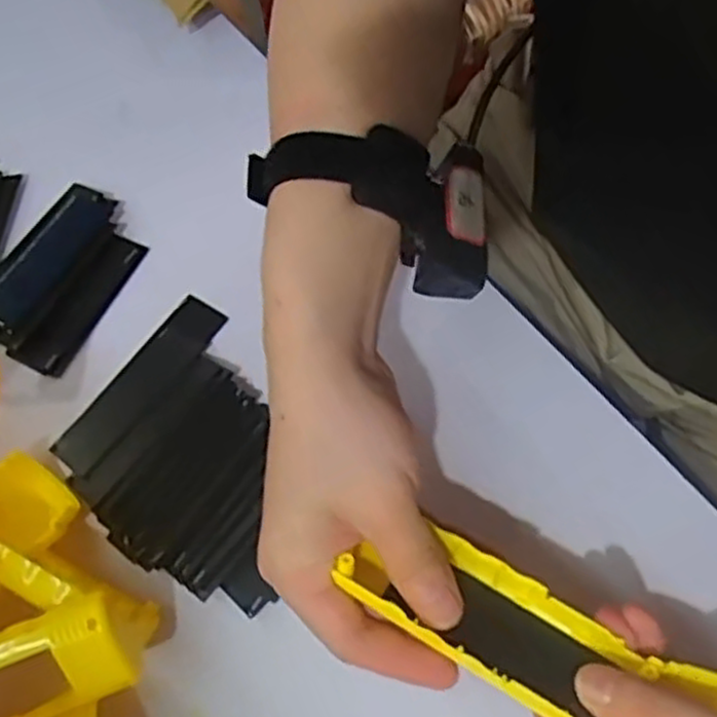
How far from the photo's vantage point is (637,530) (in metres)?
0.361

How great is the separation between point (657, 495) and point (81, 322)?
1.045 feet

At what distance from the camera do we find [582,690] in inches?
11.04

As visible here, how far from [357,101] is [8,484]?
24.8cm

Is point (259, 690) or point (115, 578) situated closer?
point (259, 690)

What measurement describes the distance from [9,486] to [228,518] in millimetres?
110

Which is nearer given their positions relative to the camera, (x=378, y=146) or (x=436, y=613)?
(x=436, y=613)

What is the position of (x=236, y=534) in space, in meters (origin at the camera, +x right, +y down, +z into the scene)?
(-0.058, 0.084, 0.370)

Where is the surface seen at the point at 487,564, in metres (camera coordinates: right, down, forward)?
(0.052, 0.083, 0.312)

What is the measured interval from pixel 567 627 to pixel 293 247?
0.608 ft

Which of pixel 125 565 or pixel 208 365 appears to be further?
pixel 208 365

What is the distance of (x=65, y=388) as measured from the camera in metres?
0.424

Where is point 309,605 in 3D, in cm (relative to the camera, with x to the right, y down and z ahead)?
(-1.9, 9.5, 29.7)

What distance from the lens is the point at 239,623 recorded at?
1.158 feet

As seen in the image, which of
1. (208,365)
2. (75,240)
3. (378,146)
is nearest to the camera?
(378,146)

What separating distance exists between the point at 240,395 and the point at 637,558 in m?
0.207

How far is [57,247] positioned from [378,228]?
0.722 ft

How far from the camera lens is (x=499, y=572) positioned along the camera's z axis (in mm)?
310

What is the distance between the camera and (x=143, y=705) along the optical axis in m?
0.341

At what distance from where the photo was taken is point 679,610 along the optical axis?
0.341 m

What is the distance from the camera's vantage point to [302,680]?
1.128 ft

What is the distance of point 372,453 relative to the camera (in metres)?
0.292

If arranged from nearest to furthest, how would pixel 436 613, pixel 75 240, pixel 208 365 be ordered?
pixel 436 613, pixel 208 365, pixel 75 240
